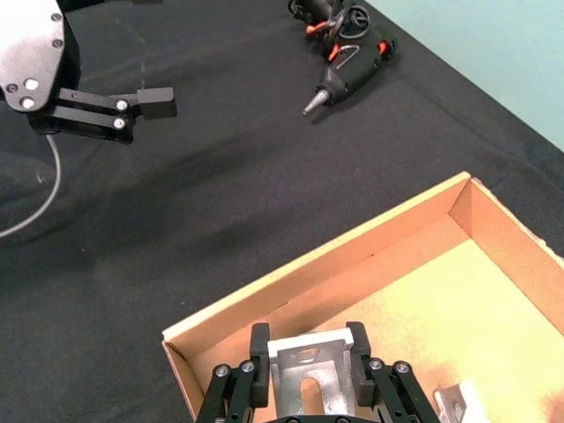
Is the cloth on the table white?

No, the cloth is black.

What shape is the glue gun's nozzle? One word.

Conical

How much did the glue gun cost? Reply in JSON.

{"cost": null, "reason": "can't tell from the photo"}

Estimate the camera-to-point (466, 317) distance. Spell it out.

nine inches

